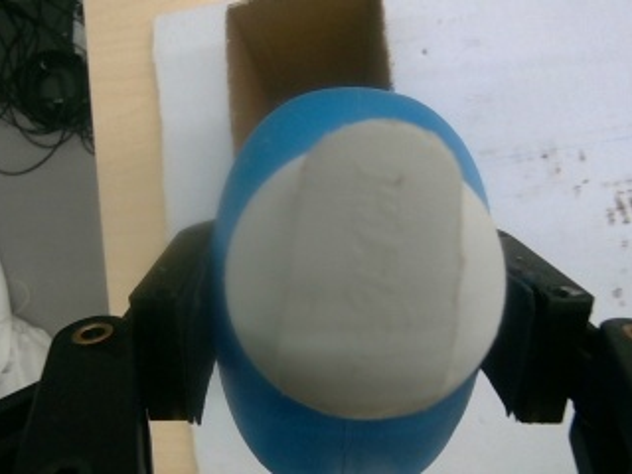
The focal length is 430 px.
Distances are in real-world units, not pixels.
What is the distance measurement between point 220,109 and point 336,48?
158mm

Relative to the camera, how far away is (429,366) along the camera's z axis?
6.9 centimetres

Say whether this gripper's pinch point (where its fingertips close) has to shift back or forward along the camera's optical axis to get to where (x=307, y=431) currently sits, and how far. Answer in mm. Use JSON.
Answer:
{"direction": "back", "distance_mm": 35}

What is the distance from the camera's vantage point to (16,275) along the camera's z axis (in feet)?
3.97

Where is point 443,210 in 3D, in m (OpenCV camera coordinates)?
(0.020, -0.004, 0.068)

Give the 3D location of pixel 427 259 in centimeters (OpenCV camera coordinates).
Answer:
(1.7, 0.4, 6.8)

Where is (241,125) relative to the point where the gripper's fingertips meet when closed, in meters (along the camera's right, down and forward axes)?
(-0.053, -0.080, 0.161)

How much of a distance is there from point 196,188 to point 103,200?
115 mm

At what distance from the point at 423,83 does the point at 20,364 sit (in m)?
1.27

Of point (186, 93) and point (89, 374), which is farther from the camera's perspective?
point (186, 93)

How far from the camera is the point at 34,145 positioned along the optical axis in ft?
4.00

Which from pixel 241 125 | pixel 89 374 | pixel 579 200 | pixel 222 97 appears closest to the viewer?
pixel 89 374

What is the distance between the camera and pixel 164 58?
45.8 cm

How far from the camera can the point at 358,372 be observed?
0.226 feet

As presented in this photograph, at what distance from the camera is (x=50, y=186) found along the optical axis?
1.21m

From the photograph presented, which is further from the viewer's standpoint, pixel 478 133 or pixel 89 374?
pixel 478 133

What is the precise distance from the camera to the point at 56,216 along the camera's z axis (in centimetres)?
120.2

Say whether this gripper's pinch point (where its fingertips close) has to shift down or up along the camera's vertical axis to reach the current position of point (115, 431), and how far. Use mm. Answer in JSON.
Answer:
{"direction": "down", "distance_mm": 17}

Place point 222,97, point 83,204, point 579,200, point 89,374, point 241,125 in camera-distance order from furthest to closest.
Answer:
point 83,204
point 222,97
point 579,200
point 241,125
point 89,374

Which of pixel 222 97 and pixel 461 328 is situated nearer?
pixel 461 328

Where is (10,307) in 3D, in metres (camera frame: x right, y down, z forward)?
(-0.887, 0.204, 1.202)

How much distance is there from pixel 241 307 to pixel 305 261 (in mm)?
14

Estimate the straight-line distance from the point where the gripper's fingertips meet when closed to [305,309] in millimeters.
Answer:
46

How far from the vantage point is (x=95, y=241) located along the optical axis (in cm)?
118.4

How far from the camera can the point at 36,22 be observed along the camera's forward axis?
3.723ft

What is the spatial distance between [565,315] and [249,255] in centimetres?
5.6

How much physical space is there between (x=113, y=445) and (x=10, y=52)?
4.869ft
